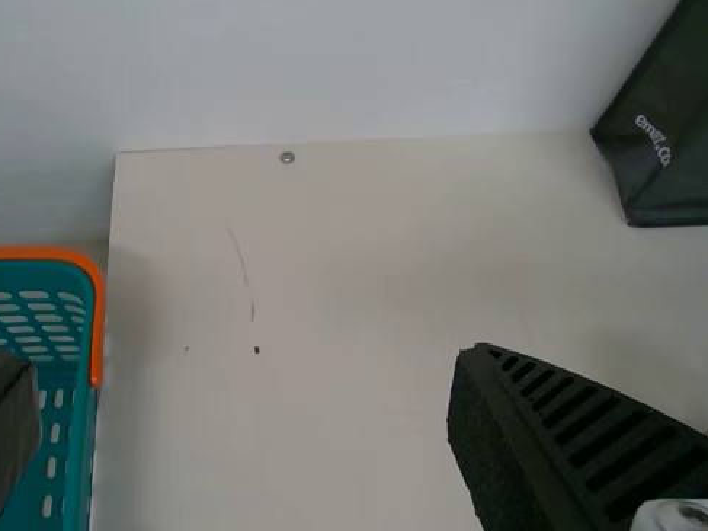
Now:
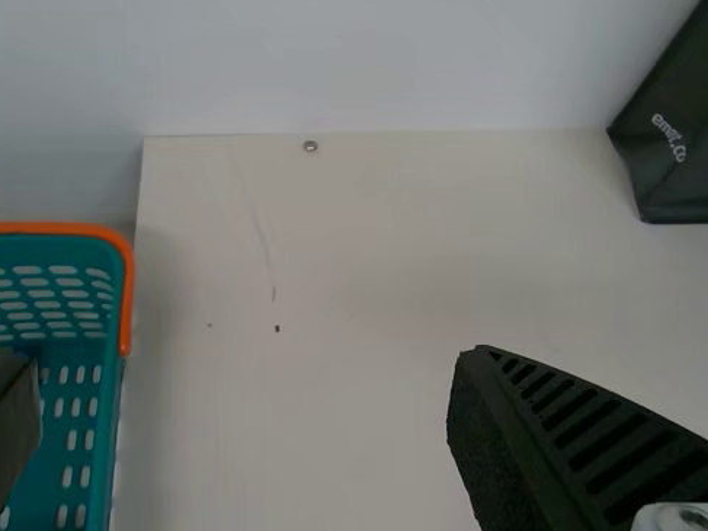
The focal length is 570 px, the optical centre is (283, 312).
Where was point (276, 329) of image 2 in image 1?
[256, 349]
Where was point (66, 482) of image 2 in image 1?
[46, 512]
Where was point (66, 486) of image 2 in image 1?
[46, 516]
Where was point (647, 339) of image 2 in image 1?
[638, 348]
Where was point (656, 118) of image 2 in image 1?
[639, 119]
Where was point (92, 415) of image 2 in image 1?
[70, 441]
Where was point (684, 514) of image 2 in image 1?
on the gripper
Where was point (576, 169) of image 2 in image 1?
[560, 173]
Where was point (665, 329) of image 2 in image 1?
[655, 337]
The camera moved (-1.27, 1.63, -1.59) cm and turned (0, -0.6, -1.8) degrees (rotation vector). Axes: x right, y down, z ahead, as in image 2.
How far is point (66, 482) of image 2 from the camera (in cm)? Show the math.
Match in image 1: (46, 512)
Lens distortion: small
Corrected for the turn = (46, 512) rotated by (0, 0.6, 1.8) degrees = (47, 504)
Parallax in y = 504 - 482 = 22 px
Pixels from centre = 504 - 312 = 192 px
Depth = (focal length * move down - pixels from centre * move ahead) / parallax = (570 * 1.63 - 192 * (-1.59)) / 22 = (929.1 - (-305.28)) / 22 = 1234.38 / 22 = 56.1 cm
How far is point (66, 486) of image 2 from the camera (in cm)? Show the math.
Match in image 1: (46, 516)
Lens distortion: small
Corrected for the turn = (46, 516) rotated by (0, 0.6, 1.8) degrees = (47, 508)
Parallax in y = 508 - 486 = 22 px
Pixels from centre = 508 - 312 = 196 px
Depth = (focal length * move down - pixels from centre * move ahead) / parallax = (570 * 1.63 - 196 * (-1.59)) / 22 = (929.1 - (-311.64)) / 22 = 1240.74 / 22 = 56.4 cm
